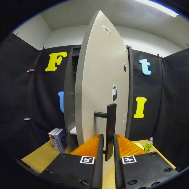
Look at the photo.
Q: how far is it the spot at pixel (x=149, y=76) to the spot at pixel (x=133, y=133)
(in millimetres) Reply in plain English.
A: Straight-line distance, the spot at pixel (x=149, y=76) to the spot at pixel (x=133, y=133): 1003mm.
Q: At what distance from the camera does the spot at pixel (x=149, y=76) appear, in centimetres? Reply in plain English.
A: The range from the camera to the spot at pixel (x=149, y=76) is 103.5cm.
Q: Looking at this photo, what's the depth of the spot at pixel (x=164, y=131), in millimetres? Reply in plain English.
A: Measured from the camera, the spot at pixel (x=164, y=131) is 811mm away.
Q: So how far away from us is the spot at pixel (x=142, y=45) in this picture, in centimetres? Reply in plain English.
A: The range from the camera to the spot at pixel (x=142, y=45) is 108.0cm.
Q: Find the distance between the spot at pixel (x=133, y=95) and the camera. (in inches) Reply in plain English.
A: Relative to the camera, the spot at pixel (x=133, y=95) sits at a depth of 41.3in.
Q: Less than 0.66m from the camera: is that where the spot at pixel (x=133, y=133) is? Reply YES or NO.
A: NO
